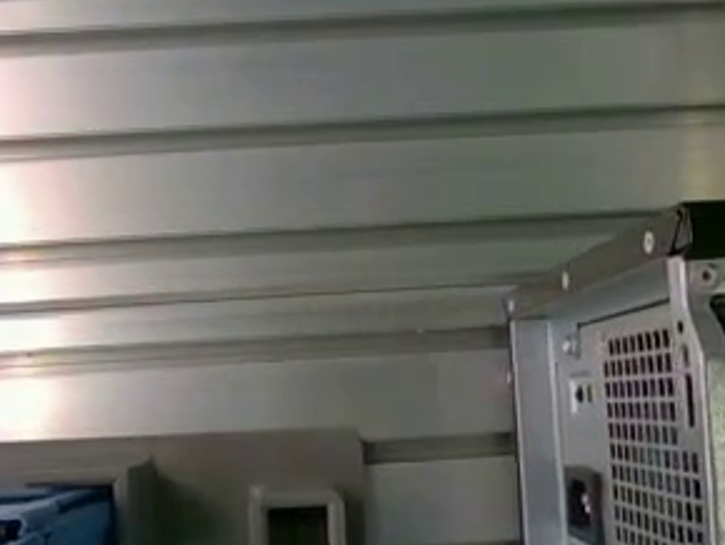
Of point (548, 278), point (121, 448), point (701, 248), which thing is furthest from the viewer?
point (121, 448)

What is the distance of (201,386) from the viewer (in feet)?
1.17

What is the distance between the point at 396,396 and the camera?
36.2 cm

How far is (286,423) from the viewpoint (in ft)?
1.17

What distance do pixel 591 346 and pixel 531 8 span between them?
0.14 metres

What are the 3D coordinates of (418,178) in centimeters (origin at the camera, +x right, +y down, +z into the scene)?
(2.0, -3.4, 37.3)

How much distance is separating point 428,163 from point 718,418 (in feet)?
0.65

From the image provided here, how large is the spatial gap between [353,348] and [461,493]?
0.07m

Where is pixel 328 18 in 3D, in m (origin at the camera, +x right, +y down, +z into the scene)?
(-0.013, -0.094, 0.379)

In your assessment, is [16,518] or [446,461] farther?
[446,461]

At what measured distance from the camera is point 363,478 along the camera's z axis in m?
0.35

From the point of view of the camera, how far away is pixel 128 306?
0.36 meters

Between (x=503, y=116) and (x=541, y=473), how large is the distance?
133 millimetres

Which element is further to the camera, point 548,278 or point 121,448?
point 121,448

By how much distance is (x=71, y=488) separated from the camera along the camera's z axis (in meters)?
0.32

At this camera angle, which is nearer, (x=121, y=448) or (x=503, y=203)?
(x=121, y=448)

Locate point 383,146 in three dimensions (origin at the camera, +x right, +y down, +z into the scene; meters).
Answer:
(0.007, -0.046, 0.374)

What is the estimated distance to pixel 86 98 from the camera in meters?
0.37

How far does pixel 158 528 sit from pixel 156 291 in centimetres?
8.6

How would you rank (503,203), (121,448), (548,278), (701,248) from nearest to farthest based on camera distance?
1. (701,248)
2. (548,278)
3. (121,448)
4. (503,203)

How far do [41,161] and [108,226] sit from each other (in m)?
0.04

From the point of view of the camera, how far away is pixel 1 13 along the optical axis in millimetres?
371

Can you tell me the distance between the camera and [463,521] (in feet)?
1.17
